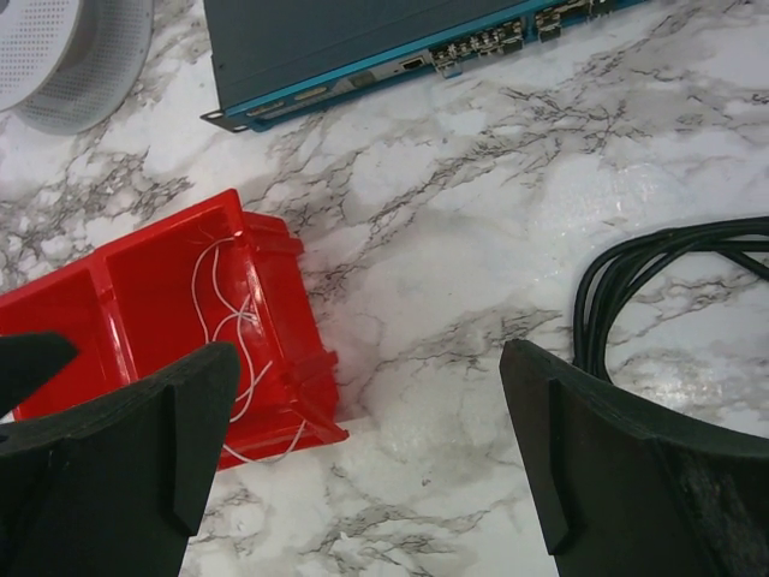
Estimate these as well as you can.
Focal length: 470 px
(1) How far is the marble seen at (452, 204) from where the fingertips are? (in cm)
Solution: approximately 20.4 cm
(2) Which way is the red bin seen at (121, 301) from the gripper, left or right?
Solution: left
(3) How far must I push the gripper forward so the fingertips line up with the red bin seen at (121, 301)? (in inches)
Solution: approximately 4.8 in
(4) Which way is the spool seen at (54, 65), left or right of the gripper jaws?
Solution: left
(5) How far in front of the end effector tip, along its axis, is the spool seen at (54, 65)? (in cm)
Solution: approximately 27.7 cm
